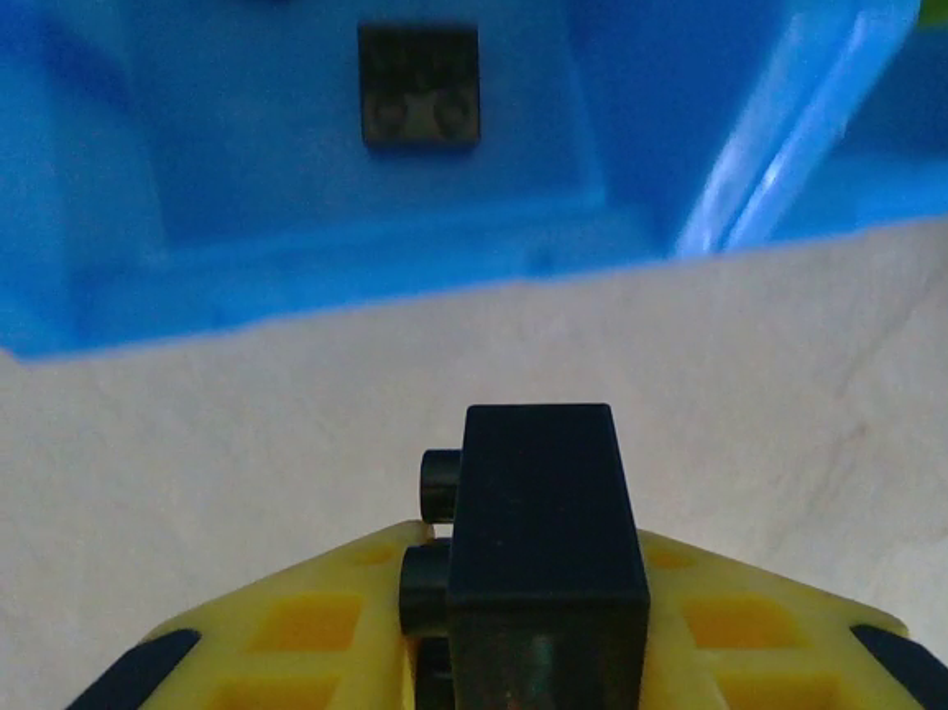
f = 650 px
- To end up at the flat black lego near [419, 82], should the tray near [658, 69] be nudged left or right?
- Left
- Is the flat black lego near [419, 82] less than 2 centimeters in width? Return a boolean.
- False
